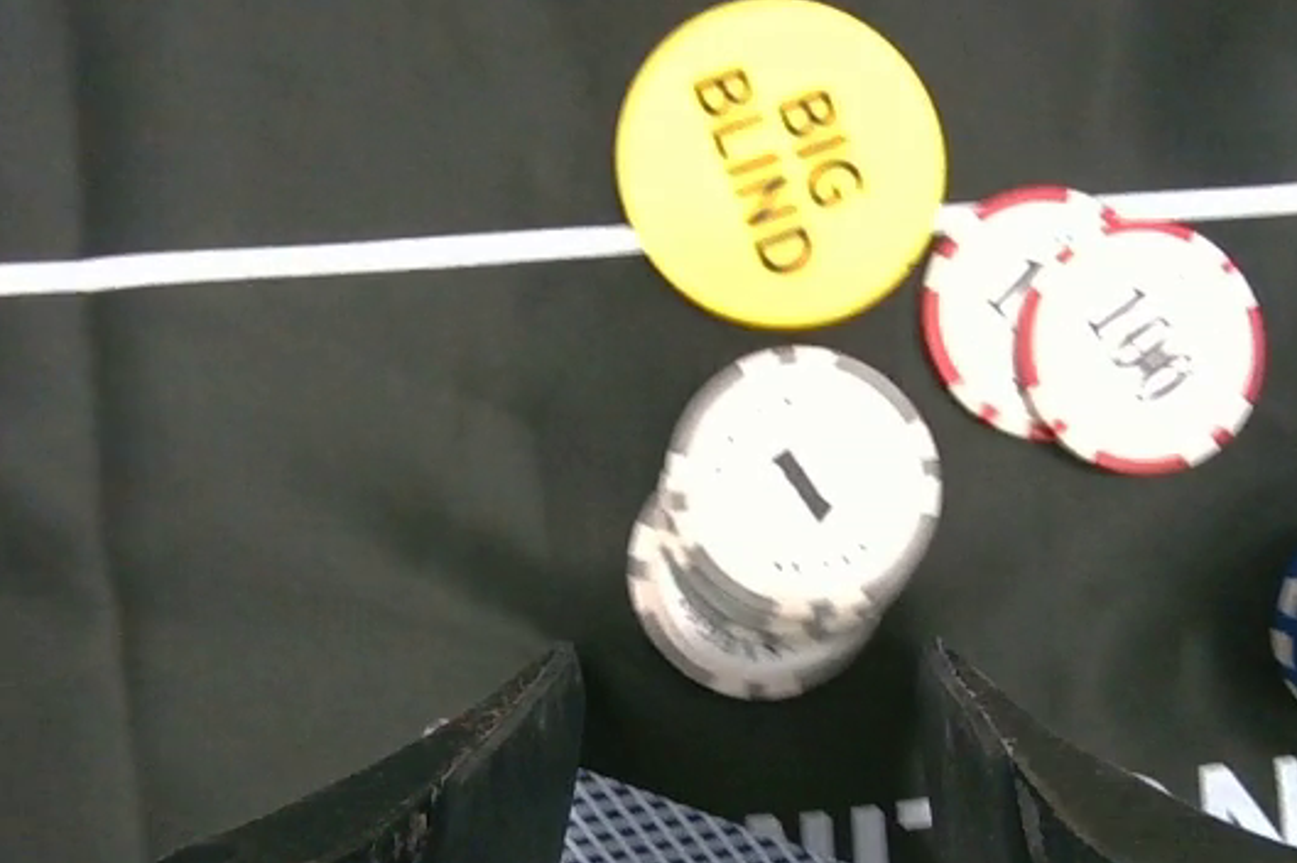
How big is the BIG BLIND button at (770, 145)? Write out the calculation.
Real size ≈ 5.2 cm
Edges: (694, 17), (868, 307)
Size in the image = √((868 − 694)² + (307 − 17)²) = 338 px
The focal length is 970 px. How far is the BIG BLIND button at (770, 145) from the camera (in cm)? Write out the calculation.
Distance from the camera = focal length × real size ÷ size in the image = 970 × 5.2 ÷ 338 = 14.9 cm
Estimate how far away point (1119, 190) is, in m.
0.157
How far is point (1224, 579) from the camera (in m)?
0.160
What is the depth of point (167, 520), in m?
0.147
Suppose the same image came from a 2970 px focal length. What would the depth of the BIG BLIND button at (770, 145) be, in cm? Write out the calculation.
Distance from the camera = focal length × real size ÷ size in the image = 2970 × 5.2 ÷ 338 = 45.7 cm
